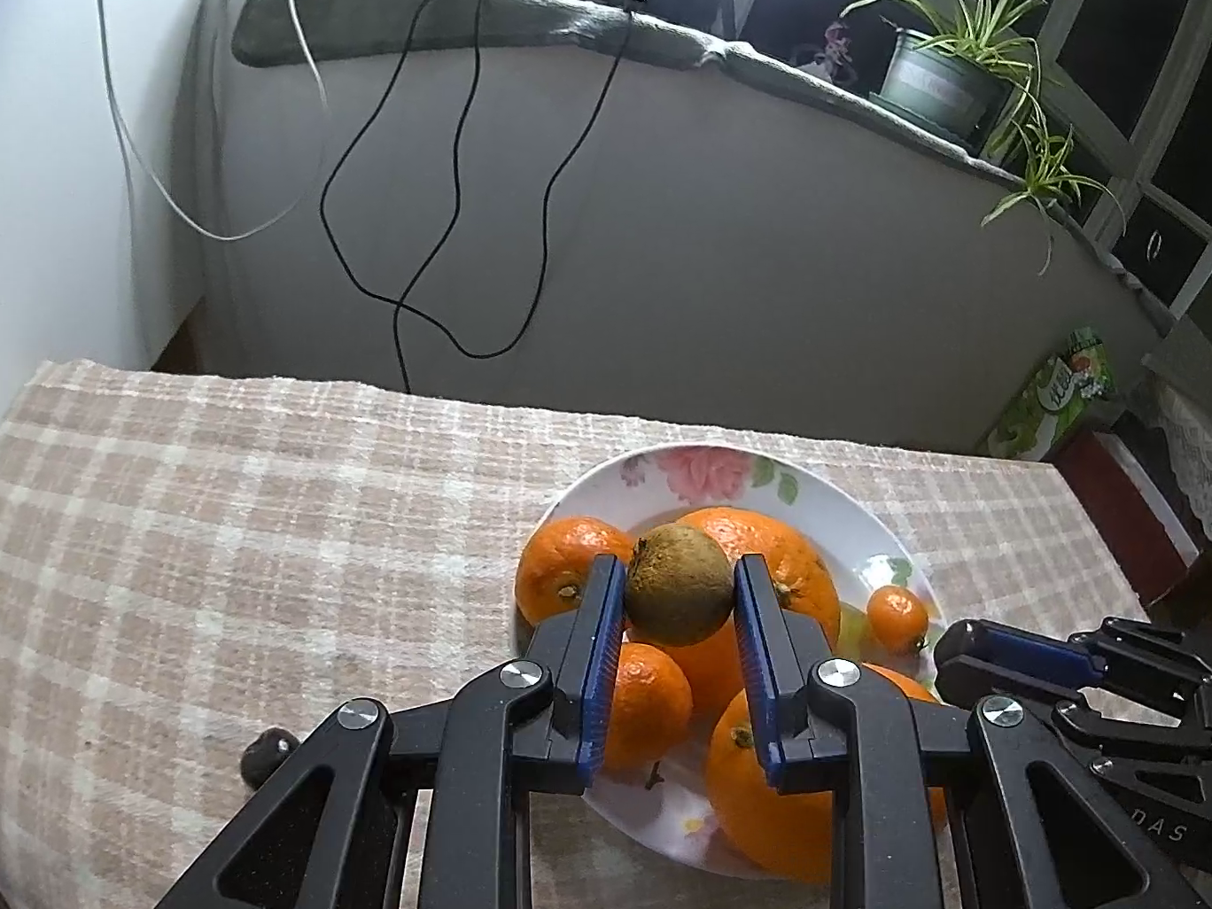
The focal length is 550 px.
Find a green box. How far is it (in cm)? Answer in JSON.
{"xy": [1059, 396], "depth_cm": 75.2}
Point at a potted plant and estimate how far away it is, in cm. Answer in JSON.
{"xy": [943, 73], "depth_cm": 47.4}
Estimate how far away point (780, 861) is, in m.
0.10
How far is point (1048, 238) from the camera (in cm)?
56.6
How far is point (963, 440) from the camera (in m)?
0.89
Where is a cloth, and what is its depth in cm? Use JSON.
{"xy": [248, 516], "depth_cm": 16.9}
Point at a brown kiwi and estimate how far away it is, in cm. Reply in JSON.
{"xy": [678, 582], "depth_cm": 11.1}
